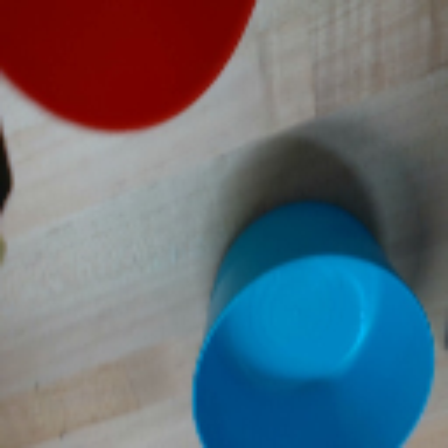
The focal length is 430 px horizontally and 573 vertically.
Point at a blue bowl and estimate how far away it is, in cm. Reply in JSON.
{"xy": [313, 341], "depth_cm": 23.4}
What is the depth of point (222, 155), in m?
0.188
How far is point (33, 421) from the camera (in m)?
0.248
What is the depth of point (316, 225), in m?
0.181
